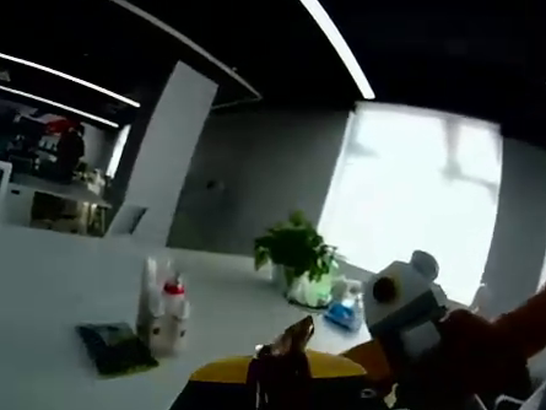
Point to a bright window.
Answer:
[417,193]

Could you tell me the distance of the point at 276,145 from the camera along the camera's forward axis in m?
3.308

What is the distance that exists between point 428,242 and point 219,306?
2121 mm

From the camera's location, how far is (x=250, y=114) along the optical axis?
12.172 feet

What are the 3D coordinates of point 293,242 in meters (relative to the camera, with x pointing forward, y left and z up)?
(1.190, -0.096, -0.172)

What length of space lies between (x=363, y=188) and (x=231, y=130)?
2203 mm

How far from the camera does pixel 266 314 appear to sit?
802mm

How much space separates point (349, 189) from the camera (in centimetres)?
269.0

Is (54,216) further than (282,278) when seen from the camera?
Yes

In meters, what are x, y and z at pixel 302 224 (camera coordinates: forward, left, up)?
(1.277, -0.145, -0.093)

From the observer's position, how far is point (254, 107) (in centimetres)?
371.1

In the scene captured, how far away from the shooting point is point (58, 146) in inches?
124.51

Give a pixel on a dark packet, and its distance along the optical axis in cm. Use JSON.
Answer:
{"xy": [117, 349], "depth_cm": 34.8}

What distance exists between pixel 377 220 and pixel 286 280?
5.500ft

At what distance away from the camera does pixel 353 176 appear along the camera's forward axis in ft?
8.835

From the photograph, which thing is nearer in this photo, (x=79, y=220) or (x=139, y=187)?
(x=139, y=187)

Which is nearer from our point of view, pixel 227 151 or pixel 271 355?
pixel 271 355

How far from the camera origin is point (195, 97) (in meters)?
2.953

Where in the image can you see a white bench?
(25, 346)

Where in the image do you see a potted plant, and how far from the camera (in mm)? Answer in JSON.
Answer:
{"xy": [298, 254], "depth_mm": 1170}

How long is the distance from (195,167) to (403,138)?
3025 millimetres
